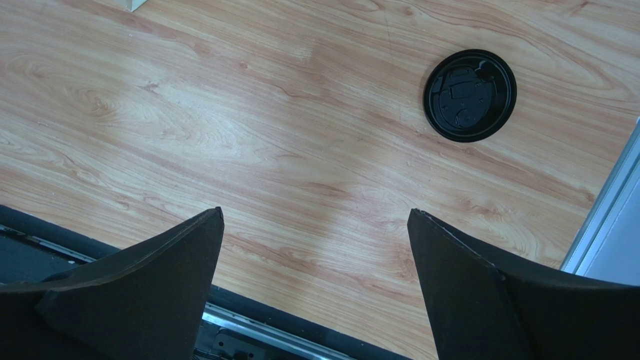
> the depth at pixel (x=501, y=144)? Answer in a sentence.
Seen from the camera, pixel (x=501, y=144) lies at a depth of 13.6 in.
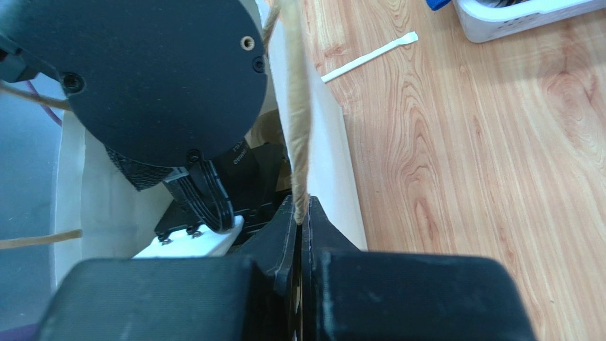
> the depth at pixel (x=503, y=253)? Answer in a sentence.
Seen from the camera, pixel (x=503, y=253) lies at a depth of 13.3 in.
